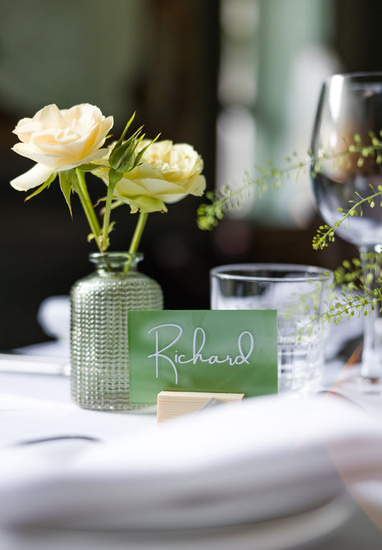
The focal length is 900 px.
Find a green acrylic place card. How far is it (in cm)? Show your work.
Pixel: (201, 352)
Opposite edges: (130, 354), (276, 349)
Span in the image = √((276 - 130)² + (354 - 349)²) = 146 px
Actual span ≈ 8.9 cm
Depth = focal length · actual span / span in the image = 900 · 8.9 / 146 = 54.9 cm
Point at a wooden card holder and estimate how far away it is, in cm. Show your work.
Pixel: (189, 402)
Opposite edges: (158, 407), (244, 394)
Span in the image = √((244 - 158)² + (407 - 394)²) = 87 px
Actual span ≈ 5.2 cm
Depth = focal length · actual span / span in the image = 900 · 5.2 / 87 = 53.8 cm
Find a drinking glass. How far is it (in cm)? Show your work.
Pixel: (290, 308)
Opposite edges: (247, 263), (322, 372)
Span in the image = √((322 - 247)² + (372 - 263)²) = 132 px
Actual span ≈ 8.7 cm
Depth = focal length · actual span / span in the image = 900 · 8.7 / 132 = 59.3 cm
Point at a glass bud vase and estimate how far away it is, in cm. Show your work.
Pixel: (106, 329)
Opposite edges: (93, 408), (120, 252)
Span in the image = √((120 - 93)² + (408 - 252)²) = 158 px
Actual span ≈ 10.1 cm
Depth = focal length · actual span / span in the image = 900 · 10.1 / 158 = 57.5 cm
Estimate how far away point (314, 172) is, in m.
0.627
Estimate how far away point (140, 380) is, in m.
0.552
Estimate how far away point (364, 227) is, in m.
0.616
